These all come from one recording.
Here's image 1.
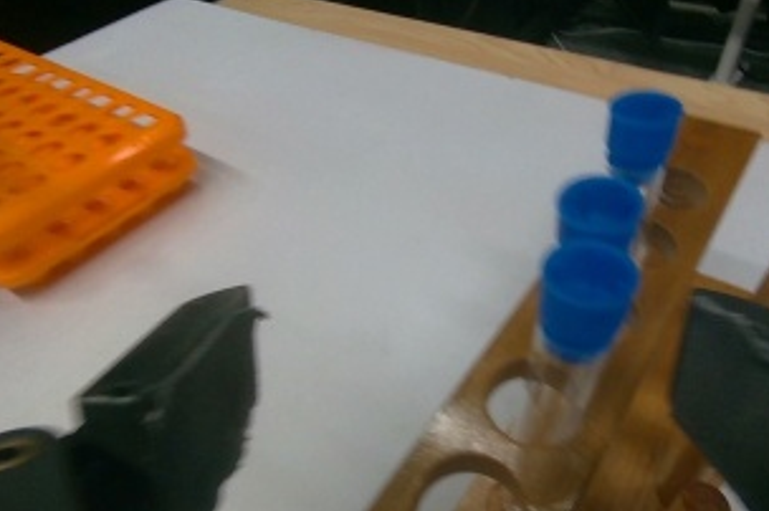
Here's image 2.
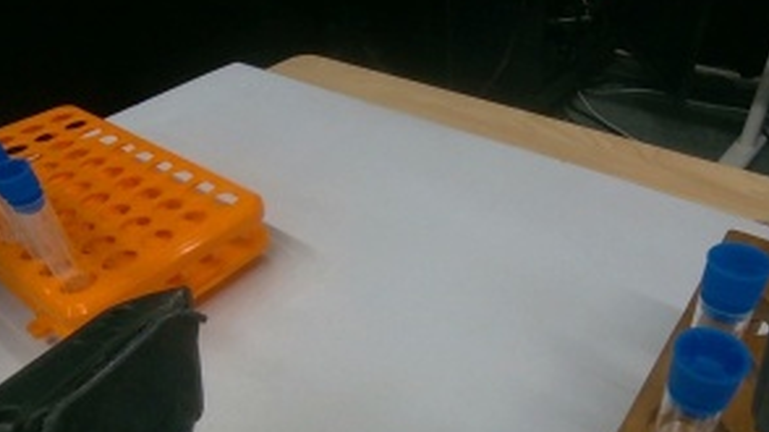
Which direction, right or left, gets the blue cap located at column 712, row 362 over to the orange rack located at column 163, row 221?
Left.

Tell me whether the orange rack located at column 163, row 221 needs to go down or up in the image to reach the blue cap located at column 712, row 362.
Down.

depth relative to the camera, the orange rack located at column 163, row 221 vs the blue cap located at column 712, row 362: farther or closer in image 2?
Farther.

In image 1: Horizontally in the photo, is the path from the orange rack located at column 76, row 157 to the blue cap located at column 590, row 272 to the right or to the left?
Right.

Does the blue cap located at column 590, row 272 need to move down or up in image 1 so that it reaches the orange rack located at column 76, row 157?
Up.

